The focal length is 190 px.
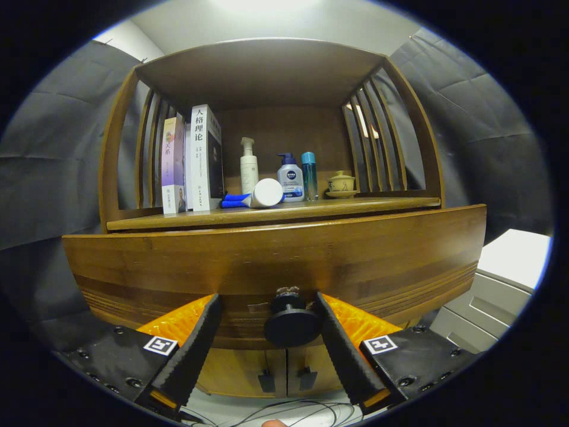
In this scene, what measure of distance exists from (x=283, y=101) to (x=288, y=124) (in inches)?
3.53

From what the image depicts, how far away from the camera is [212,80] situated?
34.4 cm

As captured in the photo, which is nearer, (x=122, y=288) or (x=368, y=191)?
(x=122, y=288)

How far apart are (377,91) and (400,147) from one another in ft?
0.590

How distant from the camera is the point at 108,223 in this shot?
7.88 inches

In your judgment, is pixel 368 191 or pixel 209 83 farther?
pixel 368 191

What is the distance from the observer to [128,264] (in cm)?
13.6

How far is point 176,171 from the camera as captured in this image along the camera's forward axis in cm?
34.1

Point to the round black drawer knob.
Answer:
(293, 324)

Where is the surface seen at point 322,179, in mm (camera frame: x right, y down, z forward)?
(114, -114, 559)

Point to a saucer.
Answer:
[341,194]

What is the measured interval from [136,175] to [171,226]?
0.203m

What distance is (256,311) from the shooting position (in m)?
0.148

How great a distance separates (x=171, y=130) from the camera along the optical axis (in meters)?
0.319

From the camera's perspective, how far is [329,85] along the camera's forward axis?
0.412 metres

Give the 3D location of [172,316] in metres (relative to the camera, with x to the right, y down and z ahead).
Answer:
(-0.071, 0.077, 0.093)

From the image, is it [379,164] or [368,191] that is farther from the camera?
[368,191]

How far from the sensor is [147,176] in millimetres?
335

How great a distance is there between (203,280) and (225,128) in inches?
21.27
